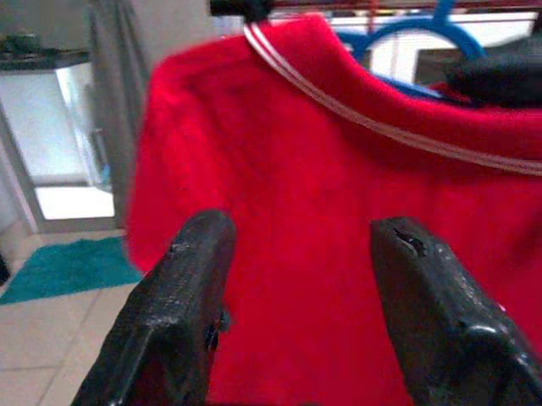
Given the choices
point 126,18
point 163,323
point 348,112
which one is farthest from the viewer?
point 126,18

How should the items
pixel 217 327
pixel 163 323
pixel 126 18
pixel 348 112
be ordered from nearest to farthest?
pixel 163 323, pixel 217 327, pixel 348 112, pixel 126 18

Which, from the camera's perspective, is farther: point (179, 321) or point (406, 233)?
point (406, 233)

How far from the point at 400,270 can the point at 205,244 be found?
0.146ft

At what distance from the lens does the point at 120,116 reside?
1075mm

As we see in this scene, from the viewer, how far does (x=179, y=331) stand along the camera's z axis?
0.195 ft

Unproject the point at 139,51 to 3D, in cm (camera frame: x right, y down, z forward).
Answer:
(-41.4, -46.8, 105.0)

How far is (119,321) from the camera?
65 millimetres

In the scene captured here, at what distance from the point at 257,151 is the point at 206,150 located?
3.2cm

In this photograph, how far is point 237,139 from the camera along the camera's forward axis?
0.21 meters

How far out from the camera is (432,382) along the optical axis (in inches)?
2.59

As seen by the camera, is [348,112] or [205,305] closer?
[205,305]

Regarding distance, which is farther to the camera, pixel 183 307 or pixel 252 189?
pixel 252 189

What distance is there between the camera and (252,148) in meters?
0.21

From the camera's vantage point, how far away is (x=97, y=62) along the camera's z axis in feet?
3.40

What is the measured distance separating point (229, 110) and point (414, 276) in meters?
0.16

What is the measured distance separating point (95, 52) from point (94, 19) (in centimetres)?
9.2

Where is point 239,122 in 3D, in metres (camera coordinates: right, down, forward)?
(-0.022, -0.049, 0.209)

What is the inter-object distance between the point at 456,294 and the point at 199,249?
0.169 feet

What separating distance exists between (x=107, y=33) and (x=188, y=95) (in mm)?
1041

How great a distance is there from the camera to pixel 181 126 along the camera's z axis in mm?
210

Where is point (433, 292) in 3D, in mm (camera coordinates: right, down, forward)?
(30, 17, 66)

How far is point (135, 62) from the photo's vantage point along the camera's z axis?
1.05 m
